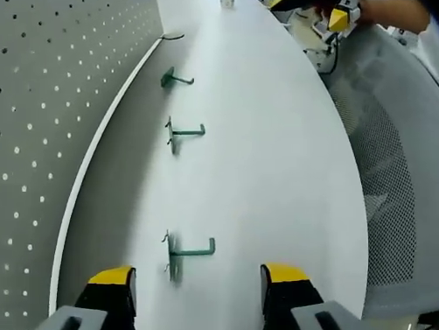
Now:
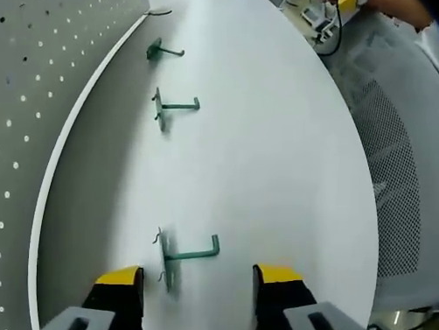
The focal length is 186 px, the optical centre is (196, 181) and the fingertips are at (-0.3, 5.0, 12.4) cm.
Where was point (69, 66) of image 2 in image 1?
[93, 93]
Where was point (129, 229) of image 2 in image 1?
[144, 230]
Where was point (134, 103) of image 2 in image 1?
[150, 127]
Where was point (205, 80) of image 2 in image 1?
[211, 106]
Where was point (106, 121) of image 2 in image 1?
[126, 143]
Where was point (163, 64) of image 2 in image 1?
[176, 92]
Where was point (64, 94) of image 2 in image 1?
[90, 119]
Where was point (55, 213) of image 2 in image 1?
[82, 215]
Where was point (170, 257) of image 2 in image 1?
[175, 253]
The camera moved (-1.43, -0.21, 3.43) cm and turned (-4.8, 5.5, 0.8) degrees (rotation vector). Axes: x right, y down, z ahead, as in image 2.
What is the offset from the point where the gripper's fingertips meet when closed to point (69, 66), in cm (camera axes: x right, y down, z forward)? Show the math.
Same point in image 1: (93, 93)
Lens distortion: too large to triangulate
Depth ≈ 13.9 cm
Right of the camera ≈ -14.2 cm
Down from the camera ≈ -12.8 cm
From the fingertips = (right, down, depth) − fingertips = (-14.2, -12.8, 13.9) − (-0.3, 5.0, 12.4) = (-13.9, -17.8, 1.5) cm
Between the fingers? no
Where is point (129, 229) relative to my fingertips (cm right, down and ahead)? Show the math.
Same point in image 1: (144, 230)
Lens distortion: small
With the camera's turn undone = (144, 230) rotated by (4.8, -5.5, -0.8) degrees = (126, 216)
Parallax in y = 216 − 229 = -13 px
Pixels from centre = 216 − 181 = 35 px
Depth = (focal length × move down − pixels from centre × move ahead) / parallax = (186 × (-0.21) − 35 × 3.43) / (-13) = (-39.06 − 120.05) / (-13) = -159.11 / (-13) = 12.2 cm
Right of the camera ≈ -4.7 cm
Down from the camera ≈ 3.4 cm
From the fingertips = (right, down, depth) − fingertips = (-4.7, 3.4, 12.2) − (-0.3, 5.0, 12.4) = (-4.4, -1.6, -0.2) cm
Between the fingers? maybe
